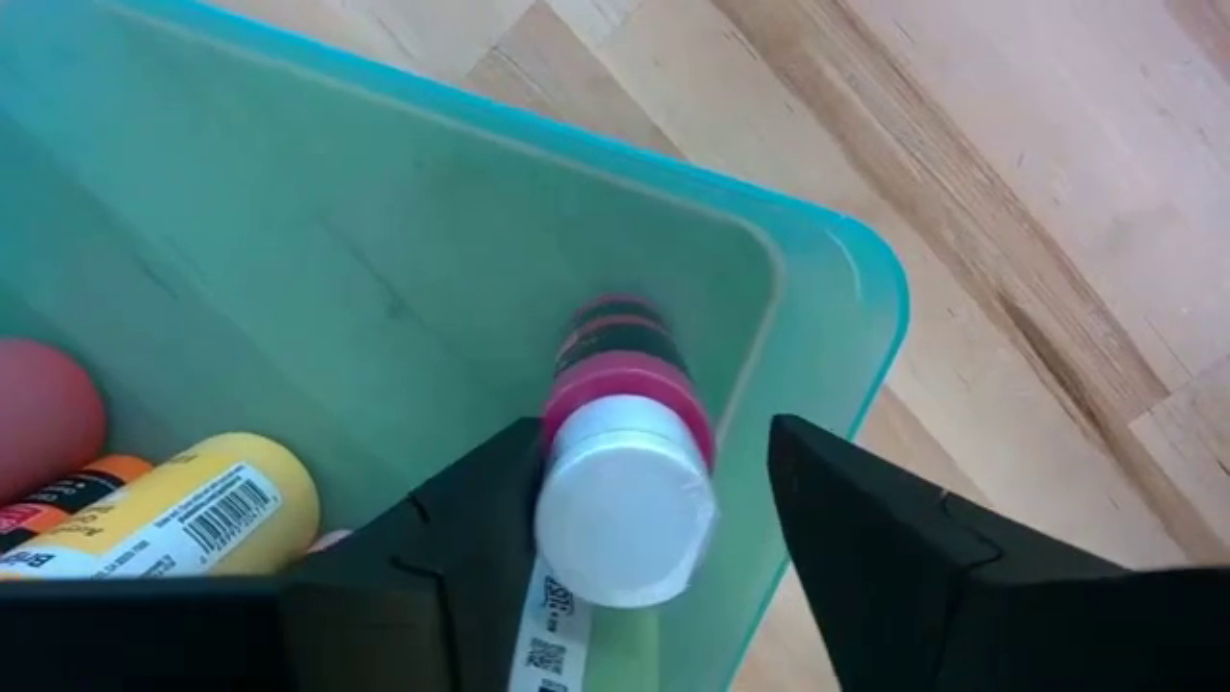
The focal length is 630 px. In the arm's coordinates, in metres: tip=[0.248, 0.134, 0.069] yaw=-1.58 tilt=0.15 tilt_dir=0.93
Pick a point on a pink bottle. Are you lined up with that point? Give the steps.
Pink bottle: pixel (619, 479)
Going straight down, the gripper lands at: (671, 445)
Offset right in the image ≈ -0.007 m
Offset up in the image ≈ 0.003 m
Image right, in the arm's axes = (cos(yaw), sin(yaw)) = (cos(-1.58), sin(-1.58)) = (-0.009, -1.000)
Image up, in the arm's axes = (-sin(yaw), cos(yaw)) = (1.000, -0.009)
Move = offset right × image right + offset up × image up = -0.007 × (-0.009, -1.000) + 0.003 × (1.000, -0.009) = (0.003, 0.007) m
Target = tip + move = (0.248, 0.134) + (0.003, 0.007) = (0.251, 0.141) m
Distance to move = √(0.003² + 0.007²) = 0.008 m
Lined up (within 0.02 m)? 0.008 < 0.02, so yes
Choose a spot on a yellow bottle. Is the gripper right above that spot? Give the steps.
Yellow bottle: pixel (183, 510)
Going straight down, the gripper lands at: (671, 445)
Offset right in the image ≈ -0.124 m
Offset up in the image ≈ -0.038 m
Image right, in the arm's axes = (cos(yaw), sin(yaw)) = (cos(-1.58), sin(-1.58)) = (-0.009, -1.000)
Image up, in the arm's axes = (-sin(yaw), cos(yaw)) = (1.000, -0.009)
Move = offset right × image right + offset up × image up = -0.124 × (-0.009, -1.000) + (-0.038) × (1.000, -0.009) = (-0.037, 0.124) m
Target = tip + move = (0.248, 0.134) + (-0.037, 0.124) = (0.211, 0.258) m
Distance to move = √((-0.037)² + 0.124²) = 0.129 m
Lined up (within 0.02 m)? 0.129 ≥ 0.02, so no
